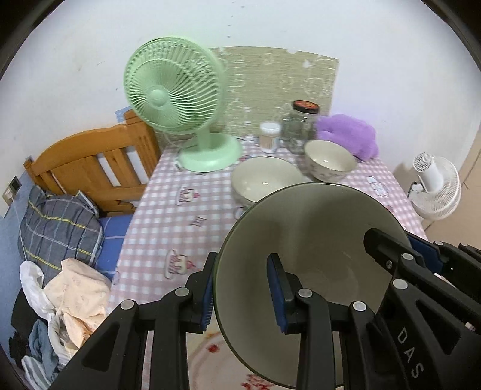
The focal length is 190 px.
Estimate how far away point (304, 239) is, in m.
0.126
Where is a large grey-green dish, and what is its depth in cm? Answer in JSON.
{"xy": [315, 240], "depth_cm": 12.6}
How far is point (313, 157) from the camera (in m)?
0.400
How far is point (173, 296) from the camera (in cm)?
7.1
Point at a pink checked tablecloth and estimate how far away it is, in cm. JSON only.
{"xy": [180, 215], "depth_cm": 35.3}
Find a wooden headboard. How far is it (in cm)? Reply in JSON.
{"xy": [90, 168], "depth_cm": 57.2}
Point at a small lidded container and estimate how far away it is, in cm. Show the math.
Location: (270, 136)
Edges: (259, 137), (279, 137)
Span in pixels = 279 − 259 = 20 px
Physical span ≈ 5.1 cm
Depth = focal length × physical span ÷ span in pixels = 190 × 5.1 ÷ 20 = 48.4 cm
